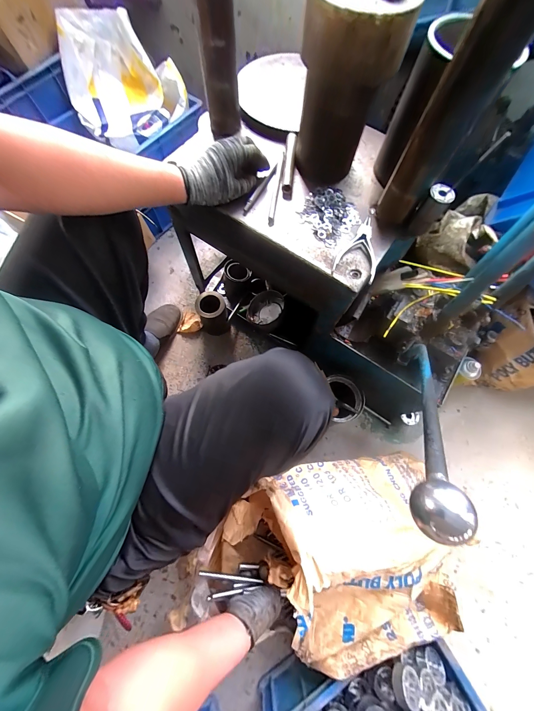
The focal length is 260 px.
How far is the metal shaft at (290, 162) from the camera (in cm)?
51.5
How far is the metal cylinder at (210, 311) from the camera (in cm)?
82.7
